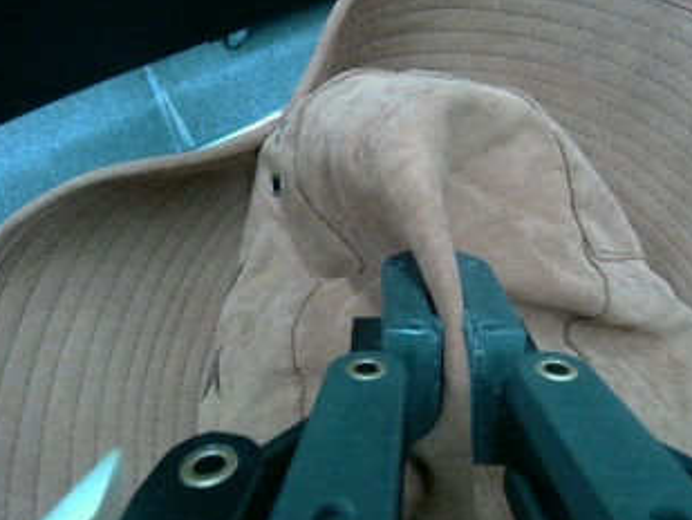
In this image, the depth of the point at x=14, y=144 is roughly 1.28 m.
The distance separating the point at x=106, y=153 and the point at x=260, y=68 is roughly 0.44 m.
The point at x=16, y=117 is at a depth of 1.22 m.
